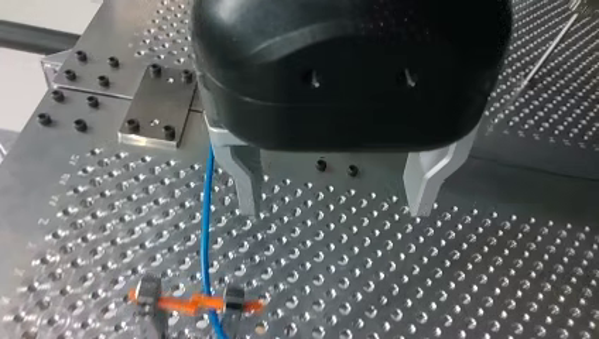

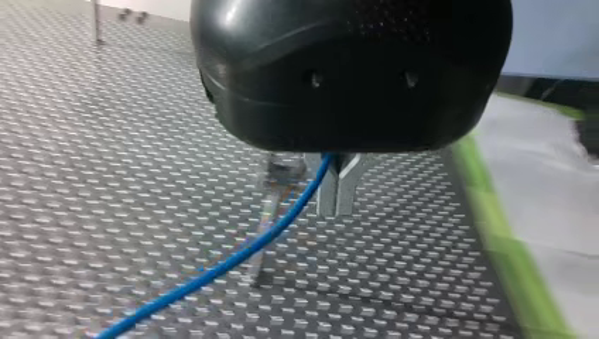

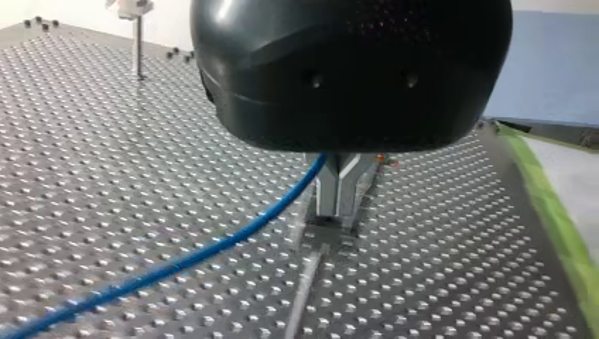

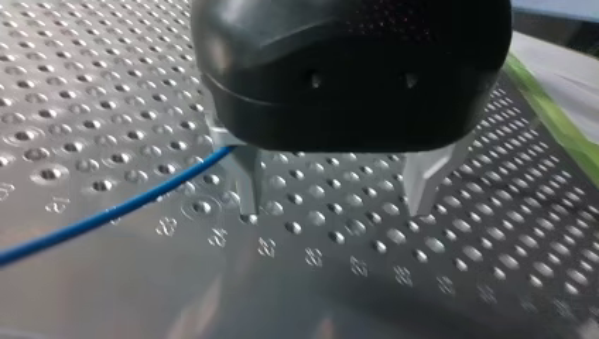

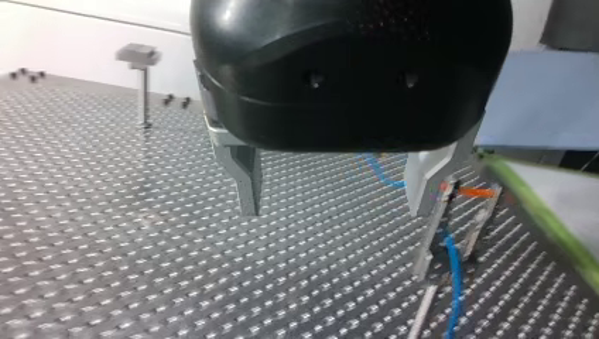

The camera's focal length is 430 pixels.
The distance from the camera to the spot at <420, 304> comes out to 38.2 cm.
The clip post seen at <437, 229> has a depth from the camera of 22.6 cm.
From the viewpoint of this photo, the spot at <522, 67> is 106.2 cm away.
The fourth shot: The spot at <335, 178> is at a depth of 22.5 cm.
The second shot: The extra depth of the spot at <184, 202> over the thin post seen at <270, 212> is 10.6 cm.
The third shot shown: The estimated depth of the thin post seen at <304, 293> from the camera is 24.0 cm.
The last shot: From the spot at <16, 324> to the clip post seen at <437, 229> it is 28.2 cm.
